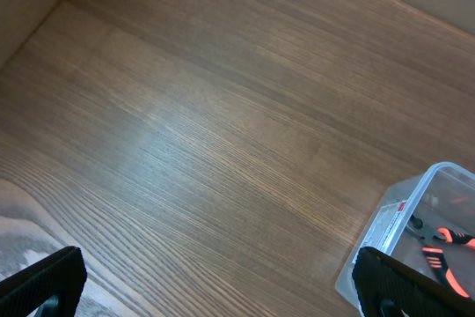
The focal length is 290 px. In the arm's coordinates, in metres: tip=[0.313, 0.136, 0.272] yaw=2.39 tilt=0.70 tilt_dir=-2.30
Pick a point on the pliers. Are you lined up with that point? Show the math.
Pliers: at (429, 234)
Where the gripper would land if lowered vertically: (225, 238)
Offset right in the picture ≈ 0.263 m
Offset up in the picture ≈ 0.005 m
Picture right, in the arm's axes = (cos(yaw), sin(yaw)) = (cos(2.39), sin(2.39)) = (-0.731, 0.683)
Picture up, in the arm's axes = (-sin(yaw), cos(yaw)) = (-0.683, -0.731)
Move = offset right × picture right + offset up × picture up = 0.263 × (-0.731, 0.683) + 0.005 × (-0.683, -0.731) = (-0.196, 0.176) m
New position = tip + move = (0.313, 0.136) + (-0.196, 0.176) = (0.117, 0.312) m
Distance to move = √((-0.196)² + 0.176²) = 0.263 m
Lined up (within 0.02 m)? 0.263 ≥ 0.02, so no
